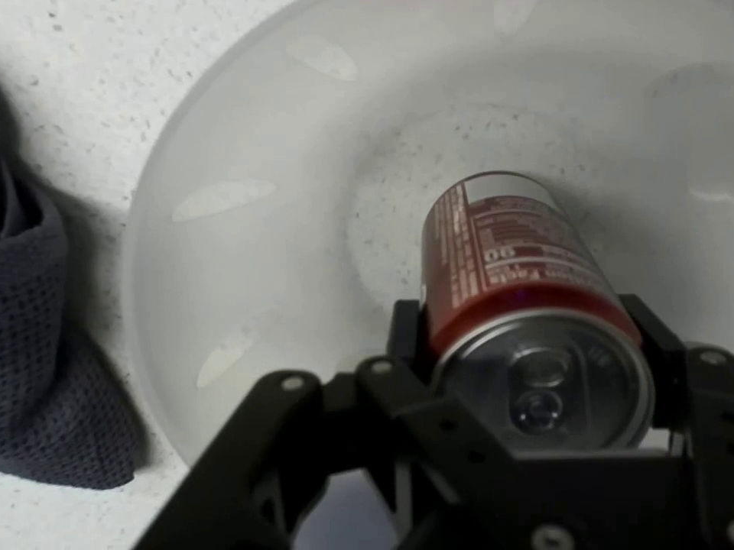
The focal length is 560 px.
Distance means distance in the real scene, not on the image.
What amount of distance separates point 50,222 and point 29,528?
220 mm

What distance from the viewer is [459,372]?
129 millimetres

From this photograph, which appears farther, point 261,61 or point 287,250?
point 287,250

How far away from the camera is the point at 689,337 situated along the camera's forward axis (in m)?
0.215

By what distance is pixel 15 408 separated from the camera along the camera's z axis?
0.784 feet

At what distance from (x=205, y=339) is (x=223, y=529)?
0.097m

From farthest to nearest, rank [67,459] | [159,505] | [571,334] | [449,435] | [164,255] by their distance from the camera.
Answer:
[159,505]
[67,459]
[164,255]
[571,334]
[449,435]

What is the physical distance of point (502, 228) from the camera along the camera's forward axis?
0.504 feet

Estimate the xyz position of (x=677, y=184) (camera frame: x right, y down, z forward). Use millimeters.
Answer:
(113, -33, 197)

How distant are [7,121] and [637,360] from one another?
0.777 ft

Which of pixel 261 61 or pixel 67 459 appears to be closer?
pixel 261 61

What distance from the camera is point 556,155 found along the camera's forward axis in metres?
0.202

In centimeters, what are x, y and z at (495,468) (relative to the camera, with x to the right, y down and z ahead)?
(2.0, 3.0, 8.4)

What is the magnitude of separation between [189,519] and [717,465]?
0.080 m

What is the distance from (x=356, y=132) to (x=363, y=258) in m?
0.052

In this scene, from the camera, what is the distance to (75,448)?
26.5 centimetres

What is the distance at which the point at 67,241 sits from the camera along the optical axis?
9.79 inches

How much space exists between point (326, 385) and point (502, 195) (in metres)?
0.085

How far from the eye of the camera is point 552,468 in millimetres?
92

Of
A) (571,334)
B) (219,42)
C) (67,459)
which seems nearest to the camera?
(571,334)

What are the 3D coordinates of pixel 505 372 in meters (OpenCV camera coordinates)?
(0.032, 0.023, 0.128)

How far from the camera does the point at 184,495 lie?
0.294ft

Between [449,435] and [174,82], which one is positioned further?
[174,82]
